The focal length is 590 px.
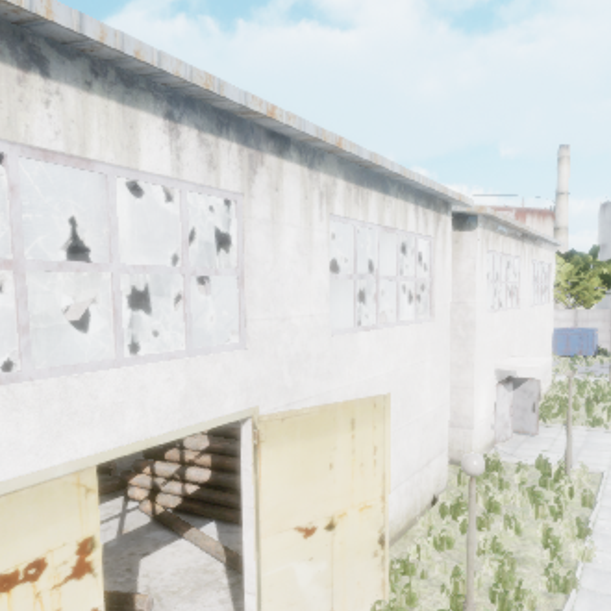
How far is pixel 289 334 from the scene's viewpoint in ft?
30.0

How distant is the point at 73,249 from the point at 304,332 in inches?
664

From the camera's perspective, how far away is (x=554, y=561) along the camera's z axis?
454 inches

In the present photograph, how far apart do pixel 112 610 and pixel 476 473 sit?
22.5ft

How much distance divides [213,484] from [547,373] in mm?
22879

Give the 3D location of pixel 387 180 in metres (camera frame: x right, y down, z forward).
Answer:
(1.68, -2.50, 12.42)

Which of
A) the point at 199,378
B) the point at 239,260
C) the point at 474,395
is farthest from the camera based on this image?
the point at 474,395

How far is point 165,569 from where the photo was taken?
457 inches

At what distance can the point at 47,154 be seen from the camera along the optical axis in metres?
5.62

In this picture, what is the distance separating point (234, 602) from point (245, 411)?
4.53 meters

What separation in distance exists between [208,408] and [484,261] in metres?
14.1

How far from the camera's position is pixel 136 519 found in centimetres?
1434

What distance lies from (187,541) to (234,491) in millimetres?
1743

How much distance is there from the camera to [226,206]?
19844 millimetres

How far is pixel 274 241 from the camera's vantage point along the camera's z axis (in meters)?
8.79

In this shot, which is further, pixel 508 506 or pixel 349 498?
pixel 508 506

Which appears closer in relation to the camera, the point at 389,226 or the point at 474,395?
the point at 389,226

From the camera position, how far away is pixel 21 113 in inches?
210

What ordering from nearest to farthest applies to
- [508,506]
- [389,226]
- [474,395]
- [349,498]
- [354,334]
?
[349,498], [354,334], [389,226], [508,506], [474,395]

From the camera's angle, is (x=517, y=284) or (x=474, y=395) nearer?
(x=474, y=395)

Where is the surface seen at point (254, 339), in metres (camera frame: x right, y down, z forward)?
(-0.72, 0.51, 8.32)

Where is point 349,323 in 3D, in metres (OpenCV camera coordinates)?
(1.29, 0.58, 17.66)

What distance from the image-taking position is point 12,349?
22.5m
